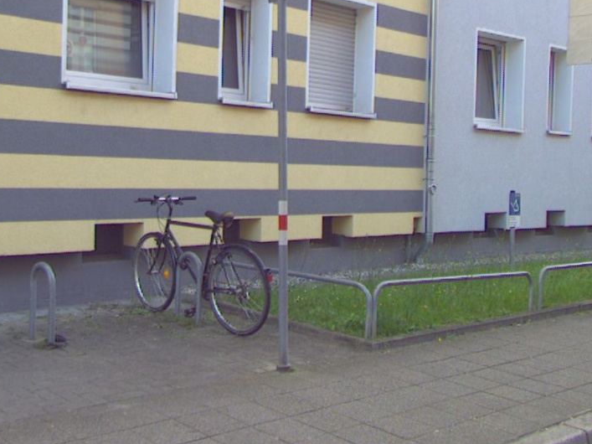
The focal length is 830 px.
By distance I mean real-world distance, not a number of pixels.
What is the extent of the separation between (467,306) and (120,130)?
3559 mm

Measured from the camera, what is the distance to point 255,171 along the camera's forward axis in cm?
891

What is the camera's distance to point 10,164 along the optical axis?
671 centimetres

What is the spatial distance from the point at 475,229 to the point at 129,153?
6349 mm

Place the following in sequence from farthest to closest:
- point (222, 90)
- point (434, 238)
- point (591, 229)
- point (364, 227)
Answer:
point (591, 229)
point (434, 238)
point (364, 227)
point (222, 90)

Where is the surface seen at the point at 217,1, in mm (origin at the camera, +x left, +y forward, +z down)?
(805, 8307, -2161)

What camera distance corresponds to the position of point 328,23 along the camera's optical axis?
10060mm

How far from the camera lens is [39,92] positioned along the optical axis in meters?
6.89

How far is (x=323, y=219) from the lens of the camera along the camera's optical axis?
34.4 ft

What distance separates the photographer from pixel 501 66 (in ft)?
43.0

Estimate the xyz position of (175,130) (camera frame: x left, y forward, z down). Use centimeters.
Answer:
(119, 800, -86)

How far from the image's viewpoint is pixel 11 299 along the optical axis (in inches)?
275

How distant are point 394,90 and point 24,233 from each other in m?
5.44

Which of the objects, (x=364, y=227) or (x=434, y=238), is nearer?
(x=364, y=227)

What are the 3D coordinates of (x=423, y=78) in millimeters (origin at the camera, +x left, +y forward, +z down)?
(-1630, 11063, -1816)

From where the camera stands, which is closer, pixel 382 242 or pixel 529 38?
pixel 382 242

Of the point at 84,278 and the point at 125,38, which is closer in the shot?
the point at 84,278

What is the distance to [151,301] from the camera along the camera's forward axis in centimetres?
738

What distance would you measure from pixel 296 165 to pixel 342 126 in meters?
0.90

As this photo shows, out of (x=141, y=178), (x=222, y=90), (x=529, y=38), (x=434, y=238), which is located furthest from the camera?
(x=529, y=38)

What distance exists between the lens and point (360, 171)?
10256 mm

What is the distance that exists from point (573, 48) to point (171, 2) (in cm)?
439

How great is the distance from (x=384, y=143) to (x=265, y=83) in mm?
2141
